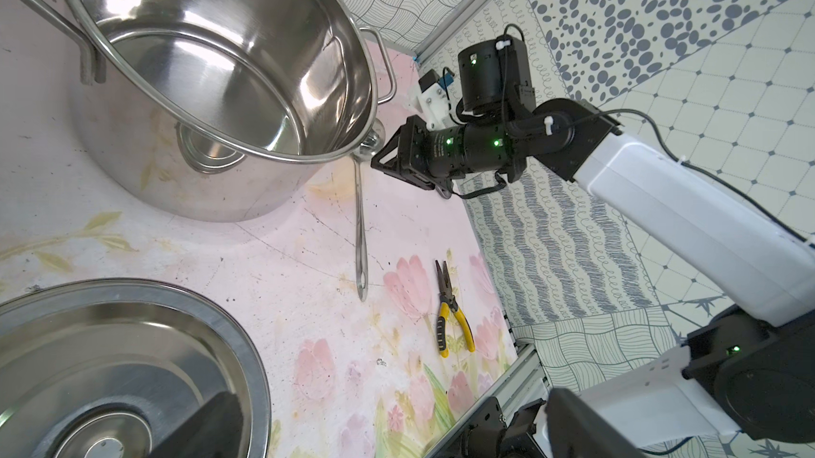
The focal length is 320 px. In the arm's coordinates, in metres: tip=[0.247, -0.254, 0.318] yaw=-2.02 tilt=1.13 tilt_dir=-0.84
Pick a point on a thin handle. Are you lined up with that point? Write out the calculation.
Thin handle: at (359, 195)
Spot straight below the gripper: (187, 419)
Offset right in the picture ≈ 0.162 m
Offset up in the picture ≈ 0.301 m
Picture right, in the arm's axes = (cos(yaw), sin(yaw)) = (cos(-2.02), sin(-2.02)) = (-0.434, -0.901)
Picture up, in the arm's axes = (-sin(yaw), cos(yaw)) = (0.901, -0.434)
Move = offset right * picture right + offset up * picture up = 0.162 * (-0.434, -0.901) + 0.301 * (0.901, -0.434) = (0.201, -0.277) m
Target = tip + move = (0.247, -0.254) + (0.201, -0.277) = (0.448, -0.531) m
Length of the move = sqrt(0.201^2 + (-0.277)^2) = 0.342 m
Lined up (within 0.02 m)? 0.342 >= 0.02, so no
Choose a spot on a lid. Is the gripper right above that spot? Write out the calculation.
Lid: at (76, 373)
Spot straight below the gripper: (187, 419)
Offset right in the picture ≈ -0.089 m
Offset up in the picture ≈ 0.027 m
Picture right, in the arm's axes = (cos(yaw), sin(yaw)) = (cos(-2.02), sin(-2.02)) = (-0.434, -0.901)
Picture up, in the arm's axes = (-sin(yaw), cos(yaw)) = (0.901, -0.434)
Move = offset right * picture right + offset up * picture up = -0.089 * (-0.434, -0.901) + 0.027 * (0.901, -0.434) = (0.063, 0.068) m
Target = tip + move = (0.247, -0.254) + (0.063, 0.068) = (0.310, -0.186) m
Length of the move = sqrt(0.063^2 + 0.068^2) = 0.093 m
Lined up (within 0.02 m)? 0.093 >= 0.02, so no
